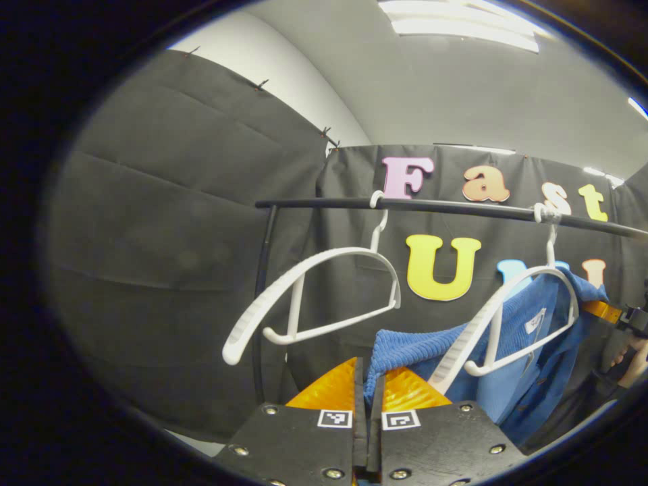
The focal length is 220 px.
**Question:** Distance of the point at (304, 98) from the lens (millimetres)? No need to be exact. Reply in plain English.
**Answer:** The point at (304, 98) lies at roughly 1469 mm from the camera.

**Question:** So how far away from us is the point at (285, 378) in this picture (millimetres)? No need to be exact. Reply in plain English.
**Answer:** Looking through the camera, the point at (285, 378) is about 868 mm away.

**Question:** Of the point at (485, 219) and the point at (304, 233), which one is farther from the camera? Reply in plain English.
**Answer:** Between the point at (304, 233) and the point at (485, 219), the one lying at greater depth is the point at (304, 233).

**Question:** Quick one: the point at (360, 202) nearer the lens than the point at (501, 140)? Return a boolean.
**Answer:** true

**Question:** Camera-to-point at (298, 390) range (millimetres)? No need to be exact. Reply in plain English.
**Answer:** Seen from the camera, the point at (298, 390) lies at a depth of 855 mm.

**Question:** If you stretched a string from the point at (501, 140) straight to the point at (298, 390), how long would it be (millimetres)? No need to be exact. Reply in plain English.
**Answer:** In the real scene, the point at (501, 140) and the point at (298, 390) are separated by 3701 mm, point to point.

